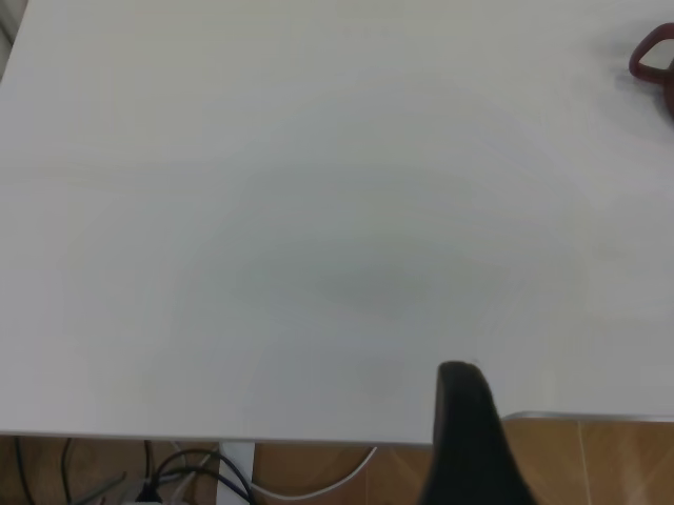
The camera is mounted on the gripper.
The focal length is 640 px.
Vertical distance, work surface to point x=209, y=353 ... 0.000 meters
